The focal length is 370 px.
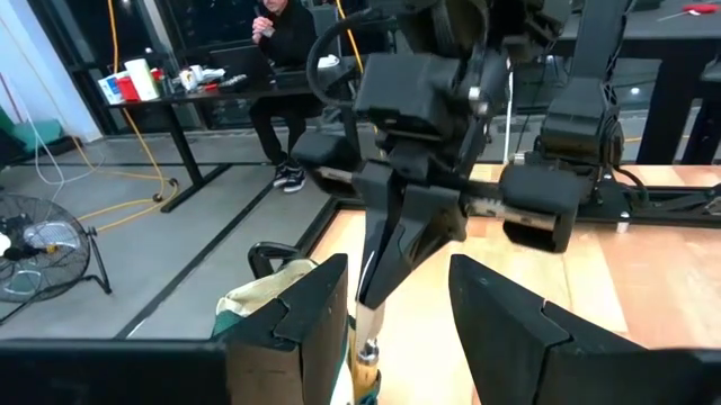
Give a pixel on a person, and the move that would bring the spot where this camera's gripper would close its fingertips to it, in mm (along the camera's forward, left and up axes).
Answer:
(276, 27), offset (2011, 520, 1063)

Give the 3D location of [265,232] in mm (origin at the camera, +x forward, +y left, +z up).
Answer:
(2179, 588, -158)

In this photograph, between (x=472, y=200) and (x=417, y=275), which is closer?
(x=472, y=200)

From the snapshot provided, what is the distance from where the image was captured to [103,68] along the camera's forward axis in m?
3.674

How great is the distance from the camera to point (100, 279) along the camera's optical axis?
2.006 m

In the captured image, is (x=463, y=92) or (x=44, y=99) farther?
(x=44, y=99)

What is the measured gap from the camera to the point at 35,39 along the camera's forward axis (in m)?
3.446

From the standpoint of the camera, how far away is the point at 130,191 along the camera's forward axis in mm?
2993

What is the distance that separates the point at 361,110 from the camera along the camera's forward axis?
0.658 feet

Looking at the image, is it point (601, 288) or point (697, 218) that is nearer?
point (601, 288)

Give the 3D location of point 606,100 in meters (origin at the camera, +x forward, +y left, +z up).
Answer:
(0.431, -0.290, 0.126)

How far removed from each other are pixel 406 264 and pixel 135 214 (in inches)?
116.09

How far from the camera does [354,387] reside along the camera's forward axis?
24.5 centimetres

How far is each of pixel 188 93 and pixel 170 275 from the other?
1.053 metres

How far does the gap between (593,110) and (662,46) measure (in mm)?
582

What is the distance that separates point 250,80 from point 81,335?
1.547 meters

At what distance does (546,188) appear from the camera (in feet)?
0.626

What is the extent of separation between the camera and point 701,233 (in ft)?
1.485

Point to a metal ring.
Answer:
[366,351]
